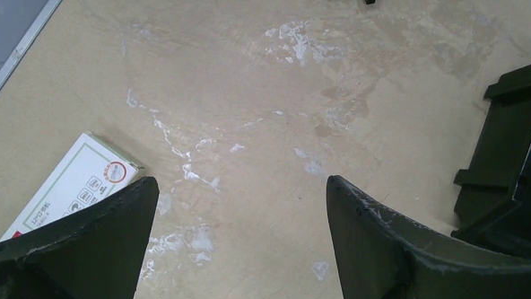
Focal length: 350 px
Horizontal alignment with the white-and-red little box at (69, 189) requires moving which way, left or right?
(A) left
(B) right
(A)
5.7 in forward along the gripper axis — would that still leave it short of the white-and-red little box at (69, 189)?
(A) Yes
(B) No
(B)
